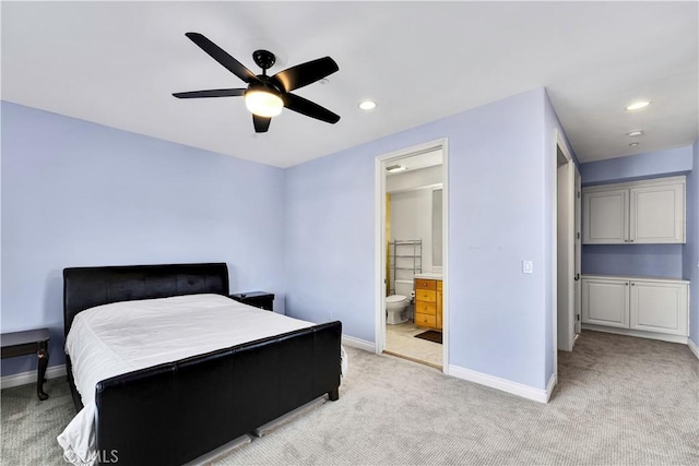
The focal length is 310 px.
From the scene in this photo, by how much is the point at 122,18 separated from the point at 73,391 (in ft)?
8.77

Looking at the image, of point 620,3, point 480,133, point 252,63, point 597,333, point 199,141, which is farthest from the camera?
point 597,333

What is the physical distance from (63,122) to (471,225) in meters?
4.16

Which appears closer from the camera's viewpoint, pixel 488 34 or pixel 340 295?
pixel 488 34

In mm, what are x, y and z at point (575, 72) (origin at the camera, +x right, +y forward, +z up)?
(1691, 2336, 1203)

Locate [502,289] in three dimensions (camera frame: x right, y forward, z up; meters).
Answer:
(1.36, 2.77, -0.50)

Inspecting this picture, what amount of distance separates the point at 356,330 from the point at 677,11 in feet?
12.4

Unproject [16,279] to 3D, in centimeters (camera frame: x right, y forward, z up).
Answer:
(-307, 287, -43)

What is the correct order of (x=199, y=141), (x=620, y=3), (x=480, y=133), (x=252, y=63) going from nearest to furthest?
(x=620, y=3), (x=252, y=63), (x=480, y=133), (x=199, y=141)

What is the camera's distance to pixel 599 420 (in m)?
2.29

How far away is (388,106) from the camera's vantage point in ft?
9.56

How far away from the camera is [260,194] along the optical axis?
482 centimetres

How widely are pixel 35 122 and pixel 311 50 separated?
291 cm

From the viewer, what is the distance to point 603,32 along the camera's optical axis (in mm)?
1894

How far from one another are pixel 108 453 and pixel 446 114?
11.4ft

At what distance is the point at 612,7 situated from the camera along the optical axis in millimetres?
1696

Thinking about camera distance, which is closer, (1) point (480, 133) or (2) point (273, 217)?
(1) point (480, 133)

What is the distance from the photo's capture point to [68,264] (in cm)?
314

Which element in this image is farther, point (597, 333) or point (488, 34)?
point (597, 333)

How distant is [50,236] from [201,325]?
187 cm

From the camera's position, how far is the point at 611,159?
179 inches

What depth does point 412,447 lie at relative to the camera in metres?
2.00

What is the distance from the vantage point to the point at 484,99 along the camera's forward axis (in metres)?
2.80
